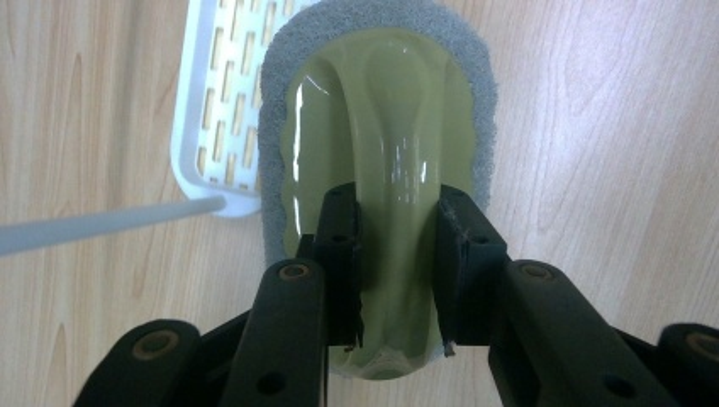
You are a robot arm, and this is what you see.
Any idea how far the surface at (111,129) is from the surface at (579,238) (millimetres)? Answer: 273 millimetres
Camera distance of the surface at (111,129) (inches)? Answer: 8.8 inches
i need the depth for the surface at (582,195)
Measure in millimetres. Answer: 182 millimetres
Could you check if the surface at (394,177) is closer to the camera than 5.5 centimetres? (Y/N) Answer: N
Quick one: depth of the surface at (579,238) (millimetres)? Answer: 185 millimetres
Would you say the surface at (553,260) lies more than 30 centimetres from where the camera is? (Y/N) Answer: N
